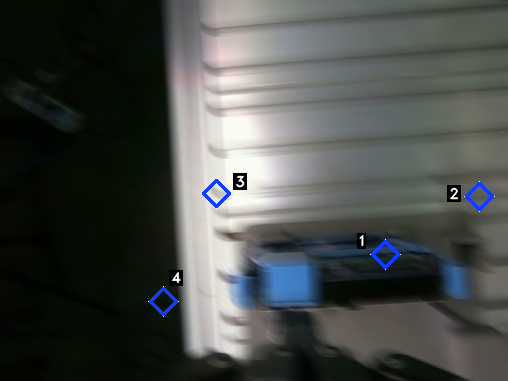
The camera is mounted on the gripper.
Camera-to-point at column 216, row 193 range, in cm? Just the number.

35.9

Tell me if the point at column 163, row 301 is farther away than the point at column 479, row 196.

Yes

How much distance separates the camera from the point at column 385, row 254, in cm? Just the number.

20.8

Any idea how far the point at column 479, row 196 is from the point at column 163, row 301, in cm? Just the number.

105.1

